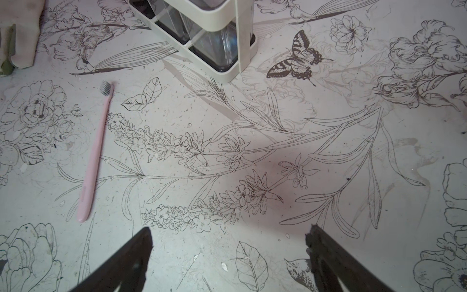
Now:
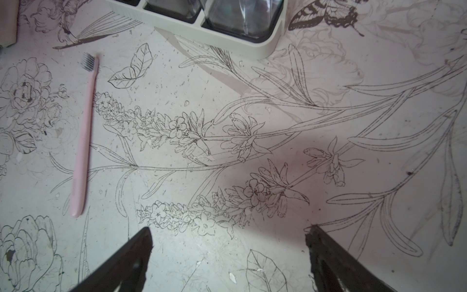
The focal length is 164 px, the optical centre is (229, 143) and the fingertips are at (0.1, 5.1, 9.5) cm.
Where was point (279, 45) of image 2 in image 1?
[260, 87]
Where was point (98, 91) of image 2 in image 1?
[111, 112]
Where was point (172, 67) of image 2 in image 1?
[178, 97]
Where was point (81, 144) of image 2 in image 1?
[93, 157]
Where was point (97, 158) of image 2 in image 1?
[106, 168]
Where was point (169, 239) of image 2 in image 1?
[170, 237]
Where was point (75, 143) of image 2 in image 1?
[85, 155]
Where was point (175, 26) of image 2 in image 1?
[183, 67]
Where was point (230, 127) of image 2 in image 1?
[224, 145]
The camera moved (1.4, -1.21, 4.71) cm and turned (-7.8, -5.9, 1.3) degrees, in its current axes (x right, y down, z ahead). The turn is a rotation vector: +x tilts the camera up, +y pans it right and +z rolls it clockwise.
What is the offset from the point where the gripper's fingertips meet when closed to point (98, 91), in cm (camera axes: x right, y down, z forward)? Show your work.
Same point in image 1: (111, 112)
Lens distortion: small
Without the rotation = (111, 112) rotated by (7.8, 5.9, -1.3) degrees = (131, 93)
Disparity in x = 131 - 98 = 33 px
Pixels from centre = 131 - 229 = -98 px
Depth = (focal length * move right - pixels from centre * move ahead) / disparity = (164 * 1.4 - (-98) * 4.71) / 33 = (229.6 - (-461.58)) / 33 = 691.18 / 33 = 20.9 cm
Right of the camera ~ -16.7 cm
Down from the camera ~ -6.2 cm
Offset = (right, down, depth) - fingertips = (-16.7, -6.2, 20.9) - (0.1, 5.1, 9.5) = (-16.8, -11.3, 11.4) cm
Would closing now pinch that exact spot? no
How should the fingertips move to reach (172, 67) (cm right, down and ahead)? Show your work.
Same point in image 1: (178, 97)
Lens distortion: small
Without the rotation = (178, 97) rotated by (7.8, 5.9, -1.3) degrees = (193, 74)
Disparity in x = 193 - 172 = 21 px
Pixels from centre = 193 - 229 = -36 px
Depth = (focal length * move right - pixels from centre * move ahead) / disparity = (164 * 1.4 - (-36) * 4.71) / 21 = (229.6 - (-169.56)) / 21 = 399.16 / 21 = 19.0 cm
Right of the camera ~ -6.6 cm
Down from the camera ~ -8.2 cm
Offset = (right, down, depth) - fingertips = (-6.6, -8.2, 19.0) - (0.1, 5.1, 9.5) = (-6.7, -13.3, 9.5) cm
Would closing now pinch that exact spot? no
